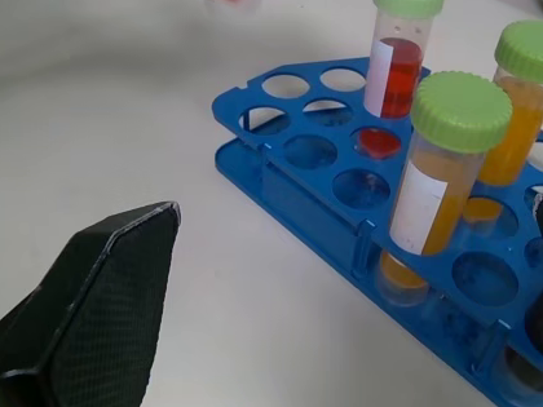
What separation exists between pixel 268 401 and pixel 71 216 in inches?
5.82

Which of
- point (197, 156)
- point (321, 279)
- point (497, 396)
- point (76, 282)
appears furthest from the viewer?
point (197, 156)

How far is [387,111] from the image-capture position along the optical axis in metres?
0.280

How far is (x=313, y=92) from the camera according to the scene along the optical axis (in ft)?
0.977

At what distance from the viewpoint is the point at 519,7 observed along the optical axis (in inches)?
18.83

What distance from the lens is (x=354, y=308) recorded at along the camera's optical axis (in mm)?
255

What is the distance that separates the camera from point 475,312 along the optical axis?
0.642ft

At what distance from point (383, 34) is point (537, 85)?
80 millimetres

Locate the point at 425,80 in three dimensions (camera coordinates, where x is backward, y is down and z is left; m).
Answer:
(-0.174, -0.043, -0.054)

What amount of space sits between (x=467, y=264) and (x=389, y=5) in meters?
0.126

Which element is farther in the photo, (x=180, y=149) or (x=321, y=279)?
(x=180, y=149)

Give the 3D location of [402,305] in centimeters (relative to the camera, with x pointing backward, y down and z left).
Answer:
(-24.5, 5.0, -6.4)

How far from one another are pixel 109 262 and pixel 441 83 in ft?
0.458

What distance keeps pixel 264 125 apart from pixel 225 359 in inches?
5.46

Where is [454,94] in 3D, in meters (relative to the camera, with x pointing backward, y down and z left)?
(-0.171, -0.037, -0.063)

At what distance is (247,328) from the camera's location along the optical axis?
24.6 cm

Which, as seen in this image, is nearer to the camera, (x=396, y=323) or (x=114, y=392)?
(x=114, y=392)

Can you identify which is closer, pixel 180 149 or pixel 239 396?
pixel 239 396

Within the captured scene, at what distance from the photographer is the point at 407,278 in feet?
0.766

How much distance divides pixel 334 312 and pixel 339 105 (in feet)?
0.431

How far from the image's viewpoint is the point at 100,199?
29.7 cm

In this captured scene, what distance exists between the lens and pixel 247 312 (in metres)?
0.252

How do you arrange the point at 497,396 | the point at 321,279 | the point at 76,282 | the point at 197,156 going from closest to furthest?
the point at 76,282, the point at 497,396, the point at 321,279, the point at 197,156
